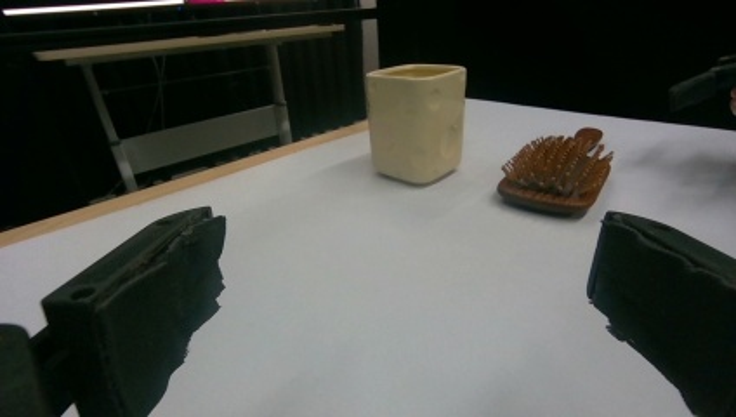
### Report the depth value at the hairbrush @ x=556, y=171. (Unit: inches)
Around 13.1 in.

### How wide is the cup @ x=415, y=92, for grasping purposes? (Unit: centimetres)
roughly 9.8 cm

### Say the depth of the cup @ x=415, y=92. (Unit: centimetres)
The camera is 34.7 cm from the cup @ x=415, y=92.

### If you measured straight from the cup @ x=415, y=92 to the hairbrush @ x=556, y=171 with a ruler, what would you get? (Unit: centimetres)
About 14.4 cm, straight-line.

